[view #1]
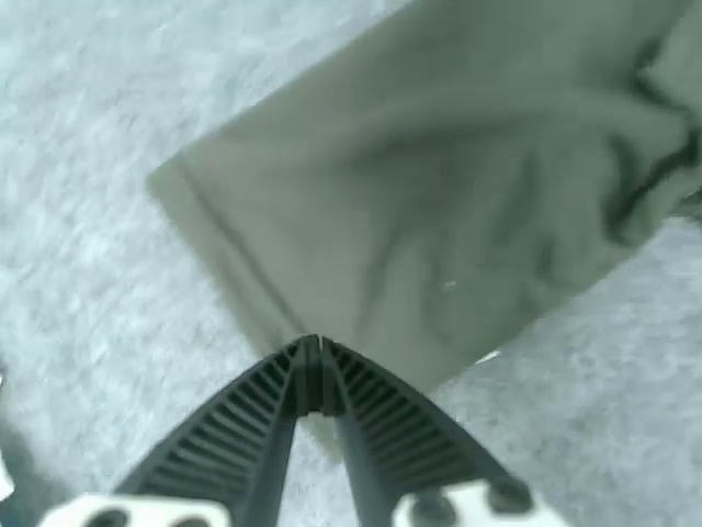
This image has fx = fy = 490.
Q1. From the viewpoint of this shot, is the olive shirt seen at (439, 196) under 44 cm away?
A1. Yes

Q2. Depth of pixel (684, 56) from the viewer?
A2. Approximately 20.8 cm.

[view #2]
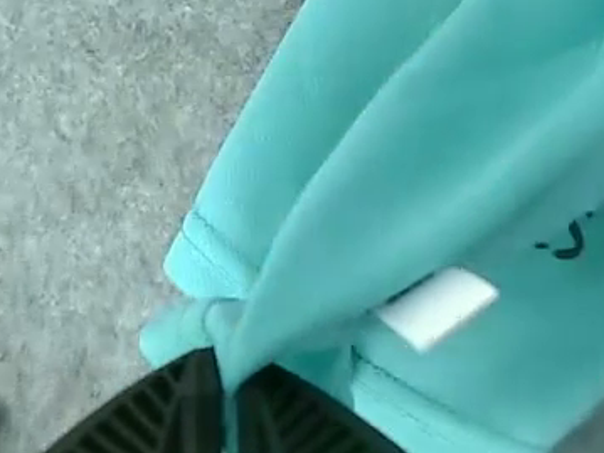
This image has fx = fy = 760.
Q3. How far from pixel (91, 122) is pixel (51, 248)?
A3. Around 4.2 cm, point to point.

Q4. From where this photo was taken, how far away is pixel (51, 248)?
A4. I'd say 23.7 cm.

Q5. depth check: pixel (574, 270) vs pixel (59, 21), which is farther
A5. Pixel (59, 21) is farther.

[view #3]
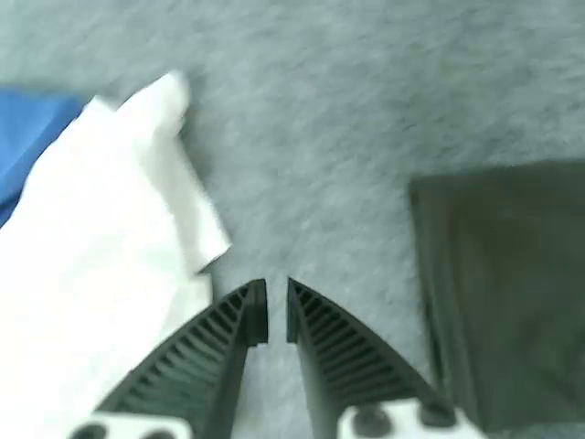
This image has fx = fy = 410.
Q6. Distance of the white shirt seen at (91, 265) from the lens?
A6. Roughly 21.2 cm from the viewpoint.

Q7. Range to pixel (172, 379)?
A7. Roughly 8.7 cm.

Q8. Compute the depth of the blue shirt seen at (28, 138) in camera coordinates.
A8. Depth: 23.4 cm.

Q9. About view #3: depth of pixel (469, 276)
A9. I'd say 25.2 cm.

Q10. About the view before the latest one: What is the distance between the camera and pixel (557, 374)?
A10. It's roughly 17.7 cm from the lens.

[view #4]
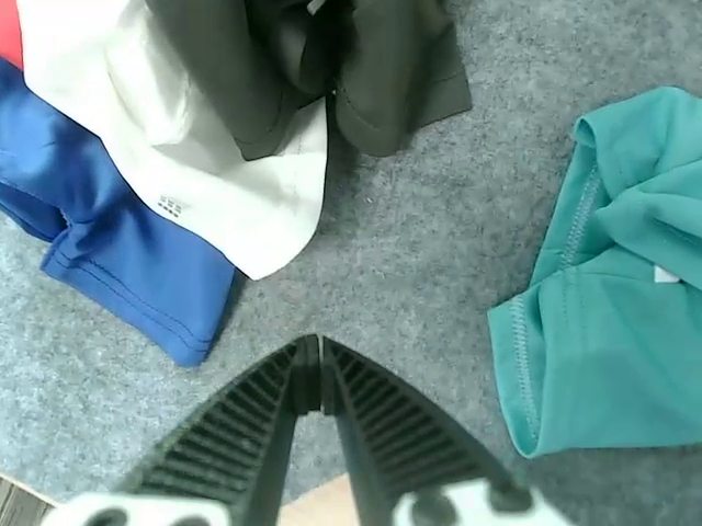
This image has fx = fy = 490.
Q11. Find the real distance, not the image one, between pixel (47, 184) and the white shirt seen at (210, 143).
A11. roughly 7.5 cm

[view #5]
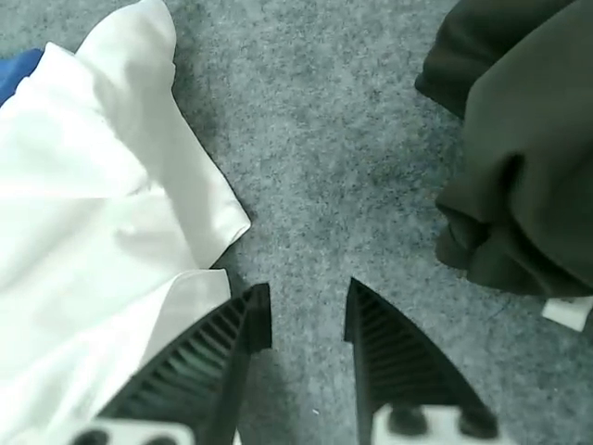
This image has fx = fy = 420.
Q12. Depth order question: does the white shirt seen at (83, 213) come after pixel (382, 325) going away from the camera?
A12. Yes

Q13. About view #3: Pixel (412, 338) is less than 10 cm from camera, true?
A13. No

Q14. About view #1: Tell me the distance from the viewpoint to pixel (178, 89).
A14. 23.8 cm.

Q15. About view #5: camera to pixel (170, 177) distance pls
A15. The depth is 19.4 cm.

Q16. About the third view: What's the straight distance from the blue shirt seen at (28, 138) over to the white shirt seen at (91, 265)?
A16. Just about 8.6 cm.

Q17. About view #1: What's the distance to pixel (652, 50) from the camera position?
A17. About 21.0 cm from the camera.

